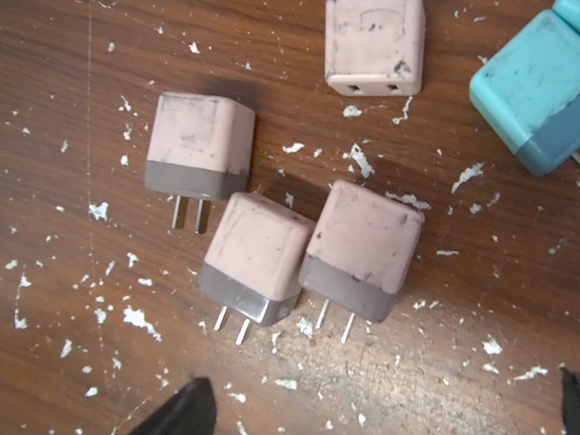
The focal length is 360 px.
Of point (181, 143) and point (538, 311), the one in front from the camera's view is point (538, 311).
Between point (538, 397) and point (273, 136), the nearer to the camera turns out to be point (538, 397).
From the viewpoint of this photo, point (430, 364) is 16.1 centimeters away.
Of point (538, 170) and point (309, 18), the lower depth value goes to point (538, 170).
